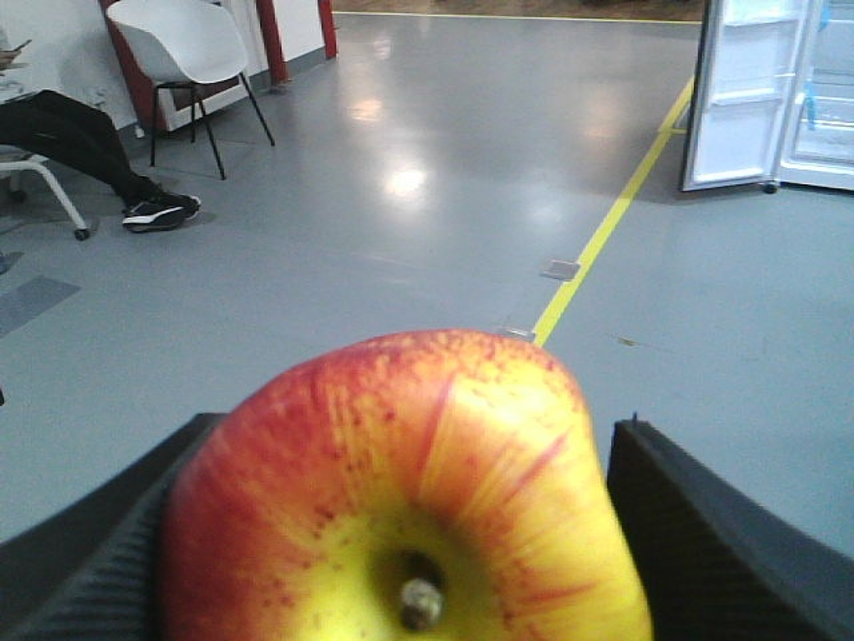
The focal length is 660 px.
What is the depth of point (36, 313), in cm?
236.5
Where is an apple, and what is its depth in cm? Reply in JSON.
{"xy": [404, 488], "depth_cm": 8.6}
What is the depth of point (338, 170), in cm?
326.5
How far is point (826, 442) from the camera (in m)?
1.578
